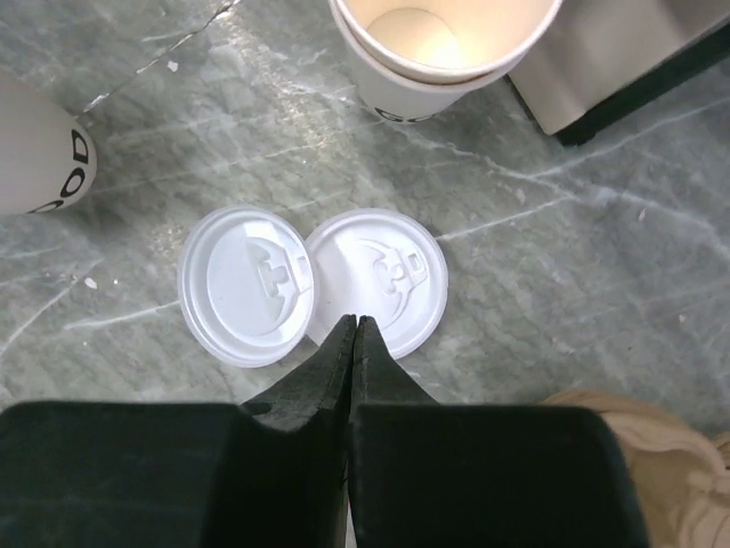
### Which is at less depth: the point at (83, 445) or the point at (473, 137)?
point at (83, 445)

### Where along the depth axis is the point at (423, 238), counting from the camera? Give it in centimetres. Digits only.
27.1

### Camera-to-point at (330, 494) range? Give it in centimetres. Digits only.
6.6

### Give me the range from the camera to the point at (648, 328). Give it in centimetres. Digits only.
30.2

